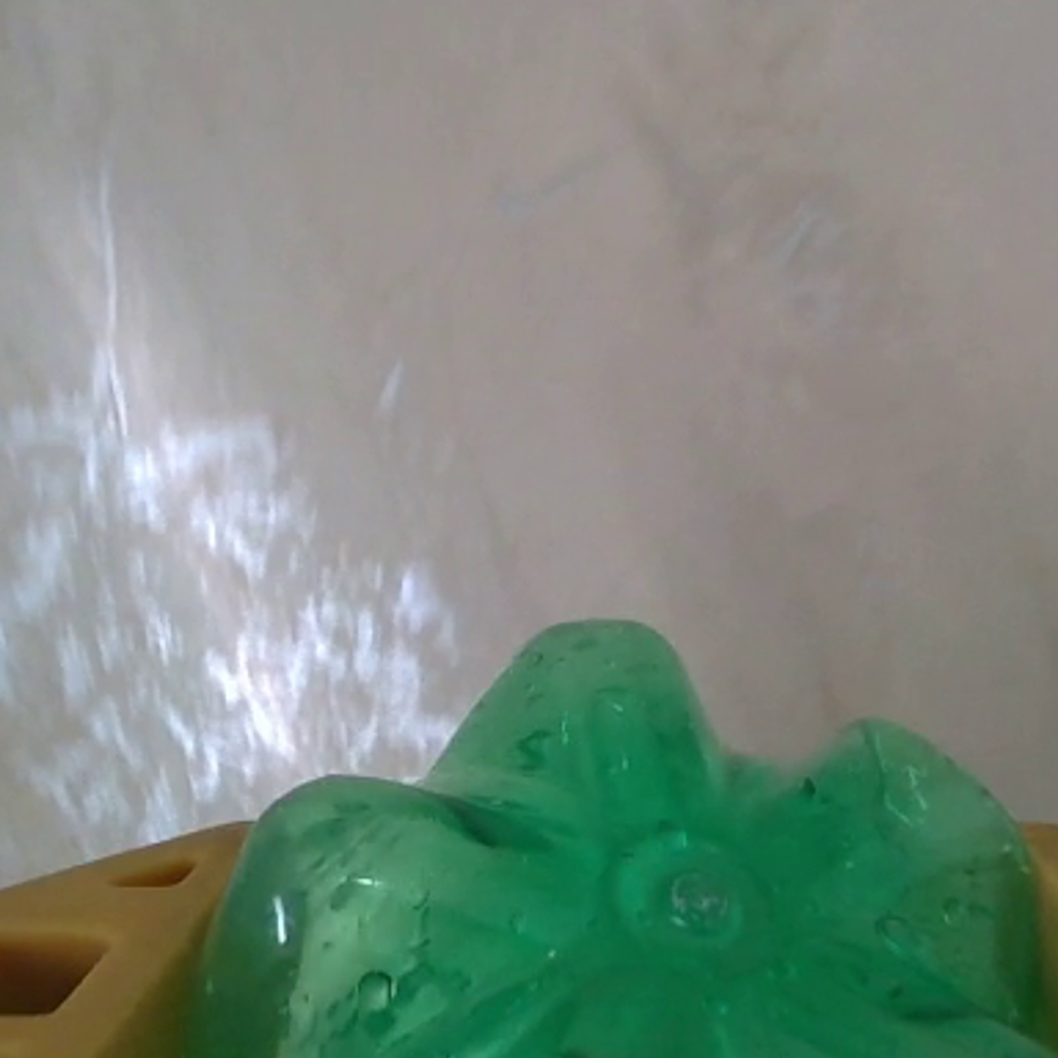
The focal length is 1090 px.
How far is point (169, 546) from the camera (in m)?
0.216
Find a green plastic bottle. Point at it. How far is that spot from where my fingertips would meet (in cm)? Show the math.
Where the fingertips would meet: pixel (646, 875), depth ≈ 9.4 cm
Green plastic bottle: pixel (618, 932), depth ≈ 6.8 cm
Ahead = object depth − fingertip depth = 6.8 − 9.4 = -2.6 cm
Right of the fingertips ≈ -0.2 cm
Down from the fingertips ≈ -0.6 cm
Total distance = √(ahead² + right² + down²) = √((-2.6)² + (-0.2)² + (-0.6)²) = 2.7 cm
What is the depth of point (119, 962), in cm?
6.8
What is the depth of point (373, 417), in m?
0.216
